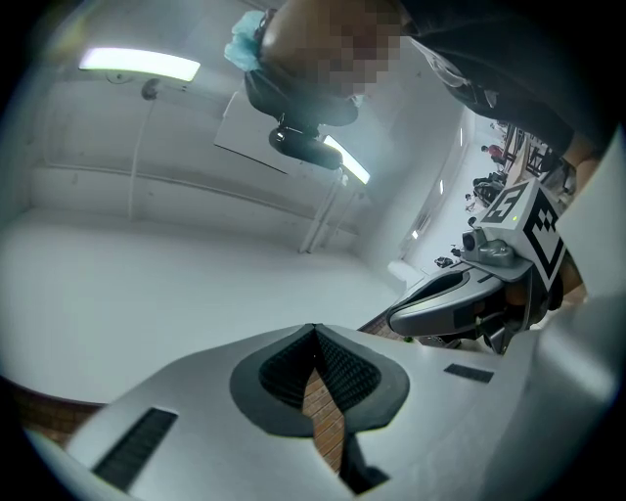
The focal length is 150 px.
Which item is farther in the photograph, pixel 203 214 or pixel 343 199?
pixel 343 199

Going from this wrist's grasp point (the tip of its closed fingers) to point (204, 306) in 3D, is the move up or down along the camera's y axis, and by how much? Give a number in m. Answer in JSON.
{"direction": "down", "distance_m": 0.305}

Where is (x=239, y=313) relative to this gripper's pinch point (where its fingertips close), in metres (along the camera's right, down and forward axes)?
(-0.511, 0.369, 0.791)

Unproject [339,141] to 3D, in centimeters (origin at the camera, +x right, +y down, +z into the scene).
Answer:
(42.0, -174.2, 199.8)

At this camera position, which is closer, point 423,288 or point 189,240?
point 423,288

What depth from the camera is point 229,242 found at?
1.597 meters

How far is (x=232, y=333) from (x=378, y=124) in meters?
3.632

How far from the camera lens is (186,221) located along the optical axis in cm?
141.0

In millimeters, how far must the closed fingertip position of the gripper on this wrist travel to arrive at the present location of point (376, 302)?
2111

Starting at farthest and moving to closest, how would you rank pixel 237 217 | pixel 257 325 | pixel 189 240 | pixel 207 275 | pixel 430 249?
pixel 430 249 > pixel 237 217 > pixel 189 240 > pixel 207 275 > pixel 257 325

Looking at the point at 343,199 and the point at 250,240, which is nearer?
the point at 250,240

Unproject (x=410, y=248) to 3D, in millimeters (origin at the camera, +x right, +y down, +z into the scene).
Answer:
(3945, -145, 5384)

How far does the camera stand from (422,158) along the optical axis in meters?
2.487

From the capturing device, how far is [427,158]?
2.405 meters

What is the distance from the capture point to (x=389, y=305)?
2.015 meters

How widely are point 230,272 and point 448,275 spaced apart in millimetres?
1394

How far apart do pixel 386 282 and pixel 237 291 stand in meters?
2.924

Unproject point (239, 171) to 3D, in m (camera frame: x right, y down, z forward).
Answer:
(-0.968, -1.047, 1.679)

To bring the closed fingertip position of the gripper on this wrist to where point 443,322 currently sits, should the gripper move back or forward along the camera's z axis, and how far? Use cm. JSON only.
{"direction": "back", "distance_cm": 2.4}

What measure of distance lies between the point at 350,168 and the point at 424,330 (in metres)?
2.408

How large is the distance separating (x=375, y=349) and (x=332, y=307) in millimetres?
1471

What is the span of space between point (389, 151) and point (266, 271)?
3.410 meters

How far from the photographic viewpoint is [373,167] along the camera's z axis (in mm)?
2687

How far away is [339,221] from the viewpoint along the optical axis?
2.901 metres

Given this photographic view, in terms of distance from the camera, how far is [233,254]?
1.436 metres

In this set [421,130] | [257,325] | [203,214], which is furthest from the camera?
[421,130]

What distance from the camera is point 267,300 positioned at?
3.727ft
